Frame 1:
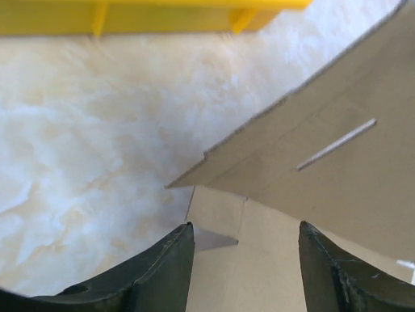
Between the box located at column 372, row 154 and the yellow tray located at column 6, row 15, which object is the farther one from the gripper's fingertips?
the yellow tray
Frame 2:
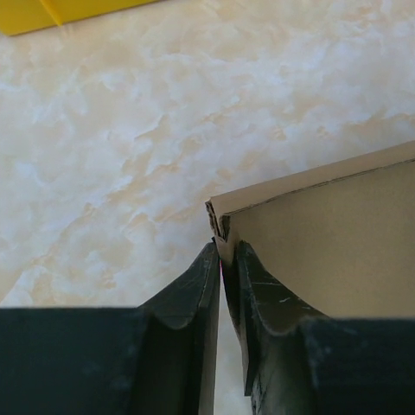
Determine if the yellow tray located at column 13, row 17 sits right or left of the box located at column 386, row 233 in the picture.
left
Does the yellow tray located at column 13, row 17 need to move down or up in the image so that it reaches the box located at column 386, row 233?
down
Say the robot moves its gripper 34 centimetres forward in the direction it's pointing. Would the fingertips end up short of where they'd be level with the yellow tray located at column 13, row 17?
no
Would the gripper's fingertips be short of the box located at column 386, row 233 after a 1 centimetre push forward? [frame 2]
yes
